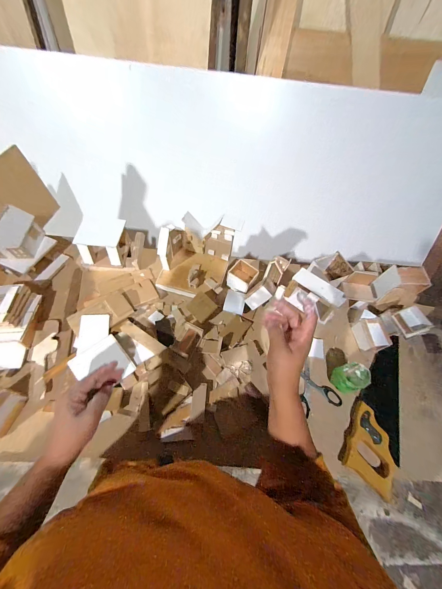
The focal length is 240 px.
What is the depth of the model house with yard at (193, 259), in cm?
63.2
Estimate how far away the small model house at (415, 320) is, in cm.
58.9
